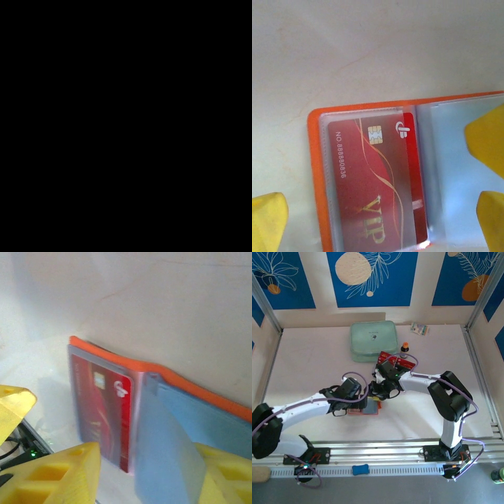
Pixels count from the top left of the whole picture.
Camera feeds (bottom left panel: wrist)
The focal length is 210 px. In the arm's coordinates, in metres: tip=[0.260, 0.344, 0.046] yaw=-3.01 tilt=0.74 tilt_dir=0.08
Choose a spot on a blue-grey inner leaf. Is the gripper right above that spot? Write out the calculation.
Blue-grey inner leaf: at (167, 446)
Spot straight below the gripper: (173, 427)
Gap right in the image ≈ -0.002 m
Gap up in the image ≈ -0.014 m
Image right, in the arm's axes = (cos(yaw), sin(yaw)) = (cos(-3.01), sin(-3.01)) = (-0.991, -0.131)
Image up, in the arm's axes = (-sin(yaw), cos(yaw)) = (0.131, -0.991)
Move = gap right × image right + gap up × image up = -0.002 × (-0.991, -0.131) + (-0.014) × (0.131, -0.991) = (0.000, 0.014) m
Goal = tip + move = (0.260, 0.344) + (0.000, 0.014) = (0.260, 0.358) m
Length of the move = √(0.000² + 0.014²) = 0.014 m
Lined up (within 0.02 m)? 0.014 < 0.02, so yes
